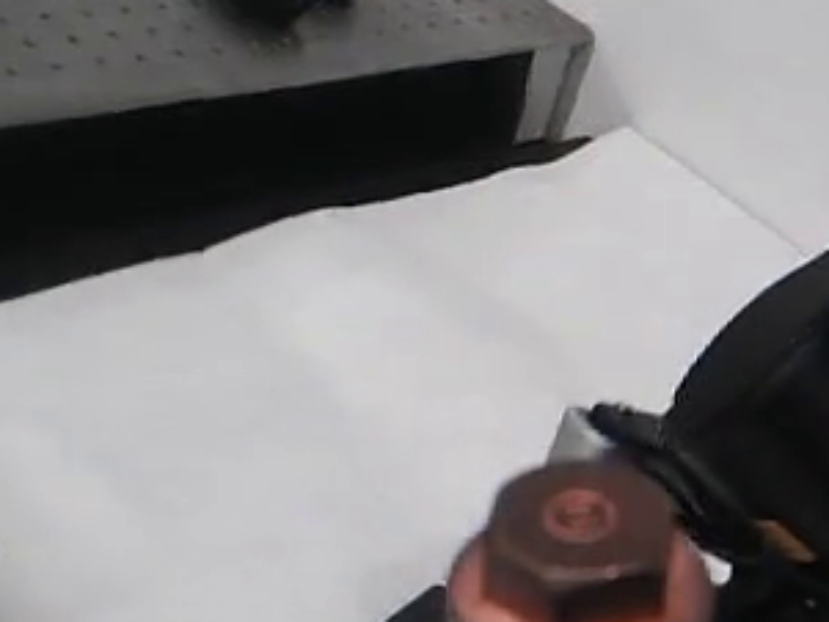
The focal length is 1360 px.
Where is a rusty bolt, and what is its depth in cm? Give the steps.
Location: (576, 538)
Endpoints: (483, 550), (670, 550)
Apparent size = 670 - 483 = 187 px
Physical size ≈ 1.3 cm
Depth = focal length × physical size / apparent size = 1360 × 1.3 / 187 = 9.5 cm
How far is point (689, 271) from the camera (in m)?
0.86
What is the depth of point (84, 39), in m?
0.71
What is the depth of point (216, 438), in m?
0.60
